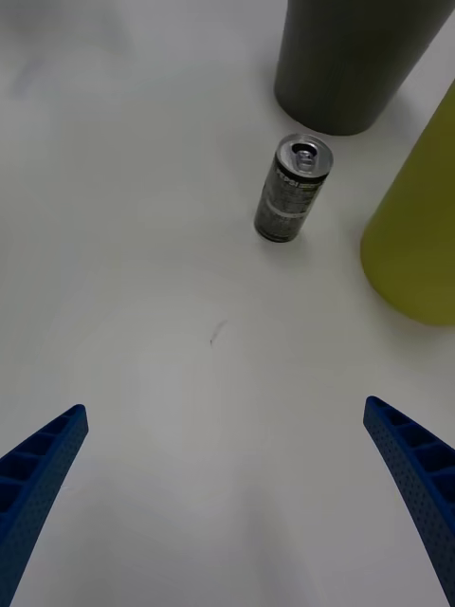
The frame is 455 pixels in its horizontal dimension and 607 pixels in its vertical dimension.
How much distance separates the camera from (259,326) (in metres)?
0.362

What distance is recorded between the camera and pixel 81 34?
49.9 cm

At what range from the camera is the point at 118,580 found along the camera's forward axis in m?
0.254

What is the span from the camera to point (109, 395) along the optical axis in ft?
1.003

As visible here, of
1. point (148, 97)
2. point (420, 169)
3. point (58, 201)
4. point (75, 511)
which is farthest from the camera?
point (148, 97)

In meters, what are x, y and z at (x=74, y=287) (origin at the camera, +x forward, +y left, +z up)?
(0.340, 0.136, 0.017)

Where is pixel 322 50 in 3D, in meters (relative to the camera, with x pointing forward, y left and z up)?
(0.413, -0.111, 0.287)

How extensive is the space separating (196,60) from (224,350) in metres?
0.432

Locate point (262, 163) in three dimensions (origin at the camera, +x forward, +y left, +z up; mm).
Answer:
(458, -48, 176)

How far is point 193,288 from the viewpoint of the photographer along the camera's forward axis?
14.40 inches

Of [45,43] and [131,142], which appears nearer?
[131,142]

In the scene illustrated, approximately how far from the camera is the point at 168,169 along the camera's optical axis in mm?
427

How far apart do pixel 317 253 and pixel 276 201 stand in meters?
0.087

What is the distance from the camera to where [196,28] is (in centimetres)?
55.7

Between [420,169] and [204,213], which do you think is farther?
[204,213]

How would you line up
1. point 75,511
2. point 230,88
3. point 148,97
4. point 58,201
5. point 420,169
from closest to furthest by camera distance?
1. point 75,511
2. point 420,169
3. point 58,201
4. point 148,97
5. point 230,88

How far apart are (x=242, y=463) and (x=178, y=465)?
52 mm

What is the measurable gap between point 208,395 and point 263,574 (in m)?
0.139

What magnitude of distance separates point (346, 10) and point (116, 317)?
37.7 centimetres

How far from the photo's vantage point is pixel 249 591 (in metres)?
0.267

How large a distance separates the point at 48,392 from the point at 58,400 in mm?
11

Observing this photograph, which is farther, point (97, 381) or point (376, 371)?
point (376, 371)

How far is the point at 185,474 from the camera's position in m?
0.292
